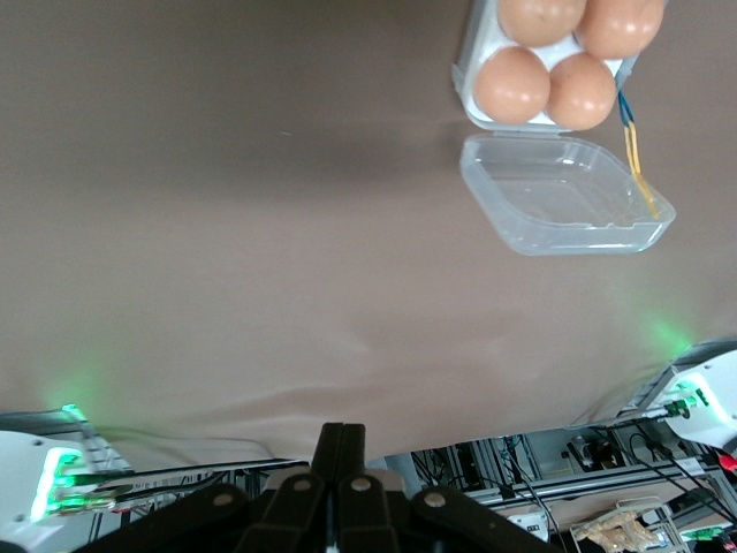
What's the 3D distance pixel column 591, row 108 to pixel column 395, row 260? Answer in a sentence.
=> From pixel column 591, row 108 to pixel column 395, row 260 it is 20cm.
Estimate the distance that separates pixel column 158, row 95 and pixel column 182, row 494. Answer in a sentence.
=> The 3D distance between pixel column 158, row 95 and pixel column 182, row 494 comes to 62cm.
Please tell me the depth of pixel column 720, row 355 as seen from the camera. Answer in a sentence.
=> From the lens, pixel column 720, row 355 is about 70cm away.
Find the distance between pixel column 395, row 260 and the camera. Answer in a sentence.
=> Measured from the camera, pixel column 395, row 260 is 41cm away.
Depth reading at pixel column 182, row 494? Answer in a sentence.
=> Seen from the camera, pixel column 182, row 494 lies at a depth of 67cm.
